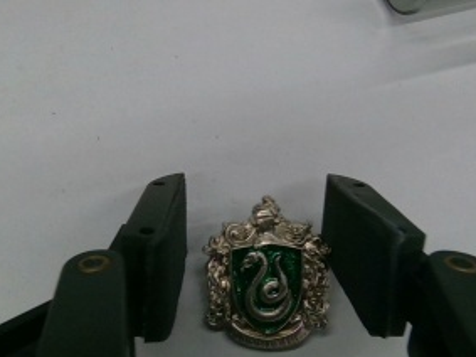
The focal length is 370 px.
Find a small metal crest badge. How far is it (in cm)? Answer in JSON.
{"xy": [266, 266], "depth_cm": 8.9}
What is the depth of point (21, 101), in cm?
12.7
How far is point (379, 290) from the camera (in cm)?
7.7
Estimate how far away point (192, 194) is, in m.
0.116
